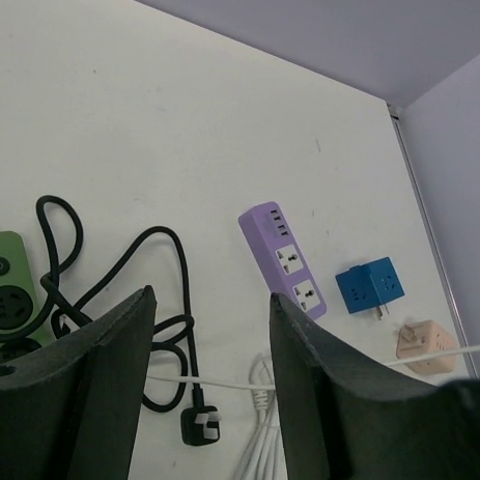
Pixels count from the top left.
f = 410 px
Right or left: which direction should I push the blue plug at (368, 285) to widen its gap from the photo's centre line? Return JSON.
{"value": "right"}

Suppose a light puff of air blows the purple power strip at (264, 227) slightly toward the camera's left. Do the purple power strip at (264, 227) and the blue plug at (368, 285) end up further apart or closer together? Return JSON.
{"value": "further apart"}

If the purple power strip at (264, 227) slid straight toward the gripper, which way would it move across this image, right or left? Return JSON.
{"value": "left"}

